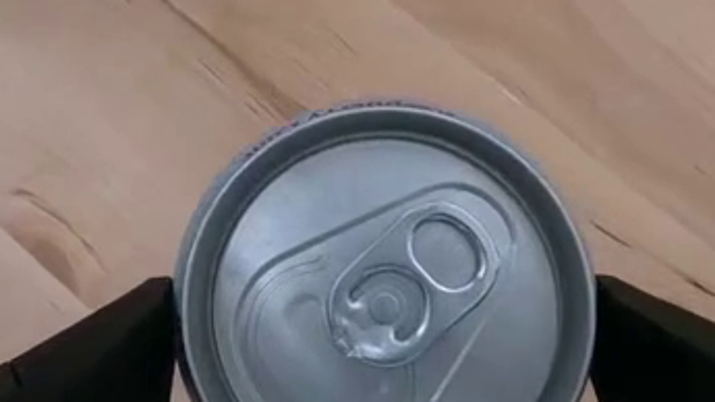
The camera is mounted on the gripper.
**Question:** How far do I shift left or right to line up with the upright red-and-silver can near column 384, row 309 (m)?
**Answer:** 0.002 m to the left

